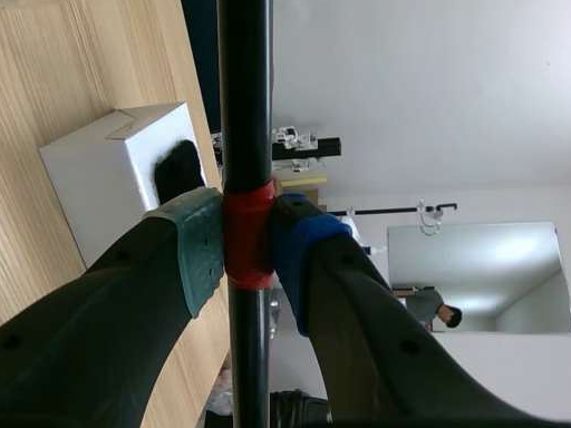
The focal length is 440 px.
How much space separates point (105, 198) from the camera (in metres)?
0.338

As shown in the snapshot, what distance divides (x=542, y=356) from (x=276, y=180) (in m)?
1.685

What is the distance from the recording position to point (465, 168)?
7.764 ft

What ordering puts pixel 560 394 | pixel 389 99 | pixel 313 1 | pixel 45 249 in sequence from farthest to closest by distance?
1. pixel 560 394
2. pixel 389 99
3. pixel 313 1
4. pixel 45 249

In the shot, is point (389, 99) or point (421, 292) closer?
point (389, 99)

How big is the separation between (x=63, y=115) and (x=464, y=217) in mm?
2513

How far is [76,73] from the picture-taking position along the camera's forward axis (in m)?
0.372

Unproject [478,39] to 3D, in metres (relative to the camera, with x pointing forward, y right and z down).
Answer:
(1.532, 0.699, -0.630)

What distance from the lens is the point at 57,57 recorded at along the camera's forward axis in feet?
1.151

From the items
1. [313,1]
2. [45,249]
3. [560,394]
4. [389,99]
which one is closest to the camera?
[45,249]

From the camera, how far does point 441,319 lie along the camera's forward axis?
2.409 meters

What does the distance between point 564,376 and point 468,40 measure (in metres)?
1.715

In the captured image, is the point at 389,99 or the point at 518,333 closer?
the point at 389,99

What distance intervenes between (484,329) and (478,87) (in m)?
1.301

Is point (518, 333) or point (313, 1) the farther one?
point (518, 333)

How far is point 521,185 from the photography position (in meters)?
2.479

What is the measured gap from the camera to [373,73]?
5.715 feet

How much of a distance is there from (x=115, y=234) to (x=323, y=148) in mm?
1601

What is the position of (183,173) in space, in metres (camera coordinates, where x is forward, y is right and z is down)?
(0.373, -0.087, -0.035)

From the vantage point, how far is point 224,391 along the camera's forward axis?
2.052 metres

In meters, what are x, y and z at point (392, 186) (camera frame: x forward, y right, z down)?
(2.614, 0.639, -0.165)

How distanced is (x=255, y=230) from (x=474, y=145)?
2271mm

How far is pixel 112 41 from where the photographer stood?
41.9 cm
